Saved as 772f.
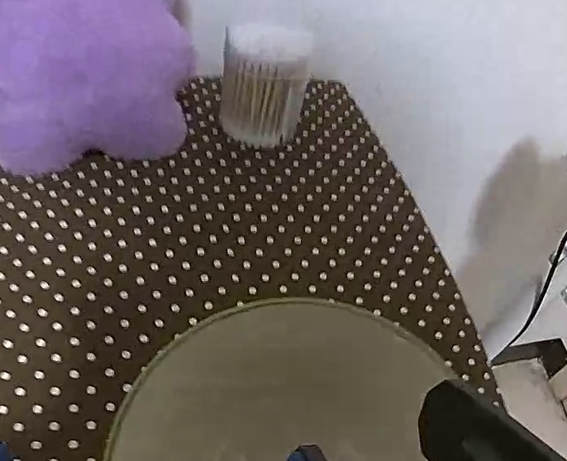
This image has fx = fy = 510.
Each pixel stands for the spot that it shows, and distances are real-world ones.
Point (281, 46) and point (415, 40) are 191 mm apart.
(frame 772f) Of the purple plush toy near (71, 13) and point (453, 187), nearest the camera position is the purple plush toy near (71, 13).
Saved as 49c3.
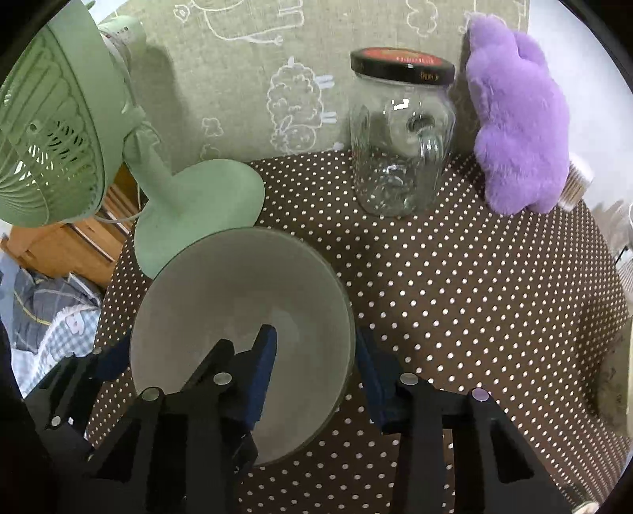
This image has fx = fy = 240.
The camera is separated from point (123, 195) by 270 mm.
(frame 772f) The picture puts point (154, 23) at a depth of 260 mm.
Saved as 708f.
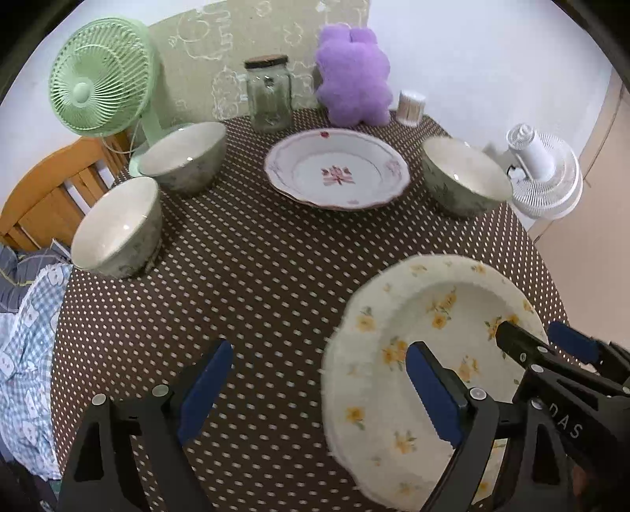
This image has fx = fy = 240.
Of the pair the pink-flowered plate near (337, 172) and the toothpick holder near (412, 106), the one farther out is the toothpick holder.
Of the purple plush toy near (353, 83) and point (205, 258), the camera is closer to point (205, 258).
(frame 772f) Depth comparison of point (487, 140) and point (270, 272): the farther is point (487, 140).
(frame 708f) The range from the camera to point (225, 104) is 395 mm.
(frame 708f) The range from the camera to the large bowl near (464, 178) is 264 mm.
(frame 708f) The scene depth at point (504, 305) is 161 mm.
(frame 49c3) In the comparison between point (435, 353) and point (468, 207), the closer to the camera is point (435, 353).
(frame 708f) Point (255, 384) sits 172 mm from the camera.
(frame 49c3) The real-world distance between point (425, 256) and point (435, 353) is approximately 79 mm.
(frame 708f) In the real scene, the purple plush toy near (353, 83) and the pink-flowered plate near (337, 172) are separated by 195 mm, point to point.
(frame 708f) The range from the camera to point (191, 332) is 192 mm.
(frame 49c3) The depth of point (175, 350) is 125 mm.
